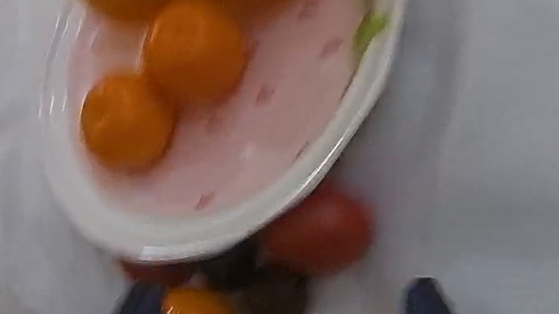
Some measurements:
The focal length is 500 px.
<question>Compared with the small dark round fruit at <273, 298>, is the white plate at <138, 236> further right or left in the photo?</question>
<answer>left</answer>
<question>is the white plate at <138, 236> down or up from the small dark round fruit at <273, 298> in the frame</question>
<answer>up</answer>
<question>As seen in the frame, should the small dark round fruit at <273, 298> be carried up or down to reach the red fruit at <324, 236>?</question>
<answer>up</answer>
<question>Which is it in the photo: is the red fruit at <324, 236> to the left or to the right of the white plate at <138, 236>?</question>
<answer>right</answer>
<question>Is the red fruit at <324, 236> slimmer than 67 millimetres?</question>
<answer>yes</answer>
